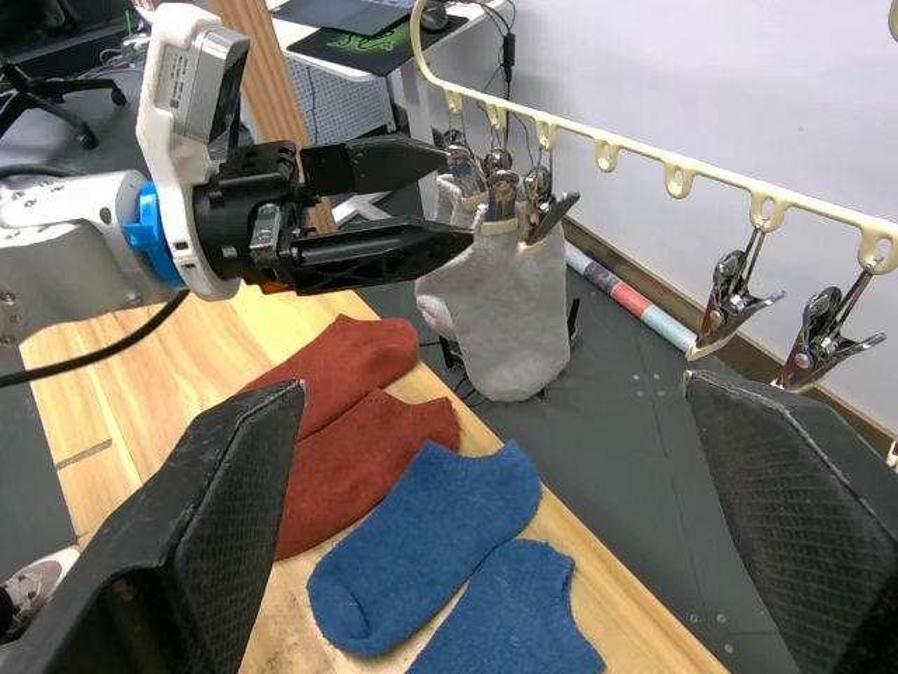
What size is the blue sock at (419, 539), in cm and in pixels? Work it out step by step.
True span: about 17.4 cm
Opposite edges: (324, 632), (516, 445)
Apparent span = sqrt((516 - 324)^2 + (632 - 445)^2) = 268 px
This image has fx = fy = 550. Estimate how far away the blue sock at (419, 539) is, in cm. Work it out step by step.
Distance from the camera = focal length * true span / apparent span = 550 * 17.4 / 268 = 35.7 cm
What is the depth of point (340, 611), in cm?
32.7
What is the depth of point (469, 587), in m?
0.34
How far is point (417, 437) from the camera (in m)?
0.41
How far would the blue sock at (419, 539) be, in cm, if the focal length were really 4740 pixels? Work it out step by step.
Distance from the camera = focal length * true span / apparent span = 4740 * 17.4 / 268 = 307.7 cm
